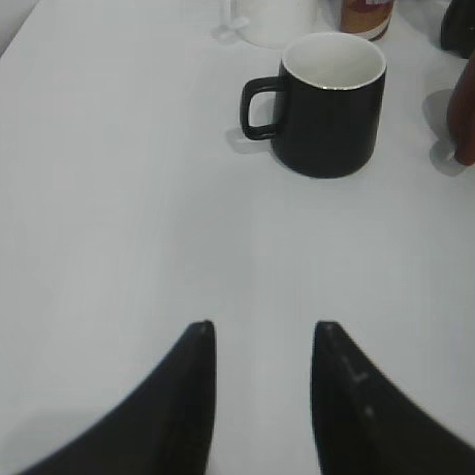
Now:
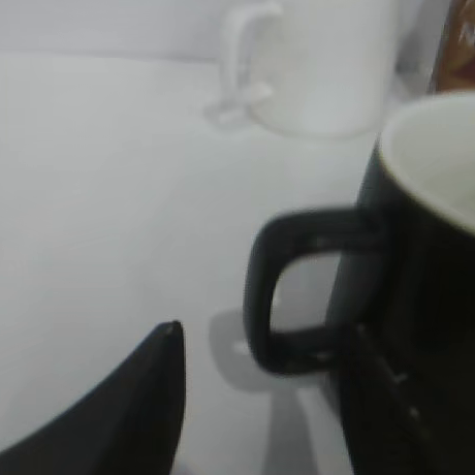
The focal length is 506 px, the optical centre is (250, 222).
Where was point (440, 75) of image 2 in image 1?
[342, 7]
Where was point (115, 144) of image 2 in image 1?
[165, 55]
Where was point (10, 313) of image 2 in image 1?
[143, 132]
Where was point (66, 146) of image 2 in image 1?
[139, 57]
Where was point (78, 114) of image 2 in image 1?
[139, 37]
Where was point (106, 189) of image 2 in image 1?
[167, 79]
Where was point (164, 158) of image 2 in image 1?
[193, 62]
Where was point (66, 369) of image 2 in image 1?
[173, 148]
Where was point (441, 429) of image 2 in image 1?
on the gripper
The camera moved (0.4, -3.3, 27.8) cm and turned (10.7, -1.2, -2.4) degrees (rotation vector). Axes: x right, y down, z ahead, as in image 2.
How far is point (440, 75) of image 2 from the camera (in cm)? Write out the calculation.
In image 1: (342, 7)
Lens distortion: small
Without the rotation = (342, 7) rotated by (-10.7, 1.2, 2.4) degrees = (354, 115)
Shift in x = 354 - 440 = -86 px
Pixels from centre = 354 - 250 = 104 px
Depth = (focal length * move right - pixels from centre * move ahead) / shift = (506 * 0.4 - 104 * 27.8) / (-86) = (202.4 - 2891.2) / (-86) = -2688.8 / (-86) = 31.3 cm
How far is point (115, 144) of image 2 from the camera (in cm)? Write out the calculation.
In image 1: (165, 55)
Lens distortion: small
Without the rotation = (165, 55) rotated by (-10.7, 1.2, 2.4) degrees = (184, 152)
Shift in x = 184 - 115 = 69 px
Pixels from centre = 184 - 250 = -66 px
Depth = (focal length * move right - pixels from centre * move ahead) / shift = (506 * 0.4 - (-66) * 27.8) / 69 = (202.4 - (-1834.8)) / 69 = 2037.2 / 69 = 29.5 cm
